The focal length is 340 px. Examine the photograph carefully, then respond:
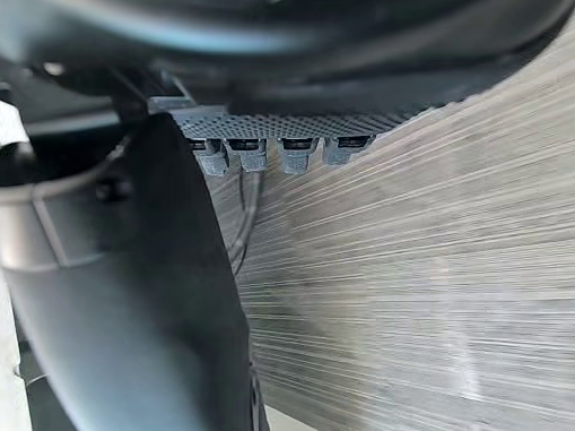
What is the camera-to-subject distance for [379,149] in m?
0.762

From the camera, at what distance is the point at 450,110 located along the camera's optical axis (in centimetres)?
64.0

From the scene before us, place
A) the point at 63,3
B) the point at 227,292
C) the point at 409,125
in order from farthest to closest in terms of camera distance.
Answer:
the point at 409,125, the point at 227,292, the point at 63,3

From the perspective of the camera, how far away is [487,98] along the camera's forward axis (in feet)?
1.937

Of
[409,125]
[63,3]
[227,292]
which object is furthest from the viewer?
[409,125]

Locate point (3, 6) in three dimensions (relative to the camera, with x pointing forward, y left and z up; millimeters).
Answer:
(45, 38, 28)

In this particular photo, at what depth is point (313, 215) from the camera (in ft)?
3.115

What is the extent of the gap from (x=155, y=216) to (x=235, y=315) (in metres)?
0.028

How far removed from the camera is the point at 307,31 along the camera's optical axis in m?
0.049

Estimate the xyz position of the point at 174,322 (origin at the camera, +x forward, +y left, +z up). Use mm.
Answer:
(55, 19, -18)

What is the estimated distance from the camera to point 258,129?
85 mm

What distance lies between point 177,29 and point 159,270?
0.035 metres

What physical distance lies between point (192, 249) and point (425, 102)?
0.052 metres

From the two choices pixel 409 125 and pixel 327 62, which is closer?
pixel 327 62

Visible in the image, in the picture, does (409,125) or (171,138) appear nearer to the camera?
(171,138)

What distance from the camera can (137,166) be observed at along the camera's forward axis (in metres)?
0.052

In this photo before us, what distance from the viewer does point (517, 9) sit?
54mm

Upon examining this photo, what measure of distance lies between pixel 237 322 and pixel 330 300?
897mm

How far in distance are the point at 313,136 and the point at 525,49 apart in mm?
48

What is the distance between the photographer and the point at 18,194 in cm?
4.6

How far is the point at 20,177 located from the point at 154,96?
0.026 m

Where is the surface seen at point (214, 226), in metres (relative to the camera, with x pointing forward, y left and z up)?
(0.068, 0.015, -0.003)
